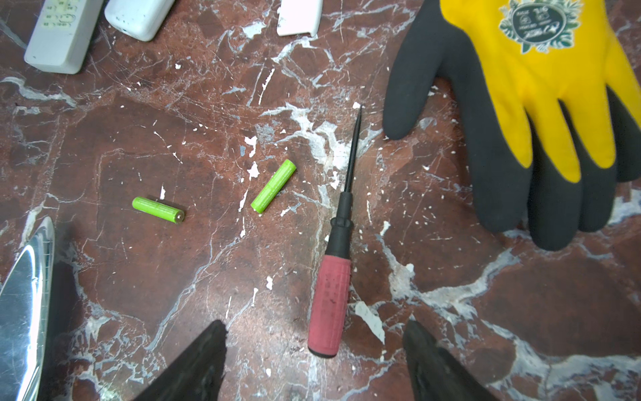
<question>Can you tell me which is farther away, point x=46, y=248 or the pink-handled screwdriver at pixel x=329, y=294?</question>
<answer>Point x=46, y=248.</answer>
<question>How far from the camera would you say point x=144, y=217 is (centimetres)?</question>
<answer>19.3 cm.</answer>
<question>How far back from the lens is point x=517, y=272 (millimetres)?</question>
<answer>141 mm.</answer>
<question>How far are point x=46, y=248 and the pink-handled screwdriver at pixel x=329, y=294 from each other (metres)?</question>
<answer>0.234 m.</answer>
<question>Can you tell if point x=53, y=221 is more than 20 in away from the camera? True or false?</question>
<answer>False.</answer>
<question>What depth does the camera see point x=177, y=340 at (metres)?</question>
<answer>0.171 m.</answer>
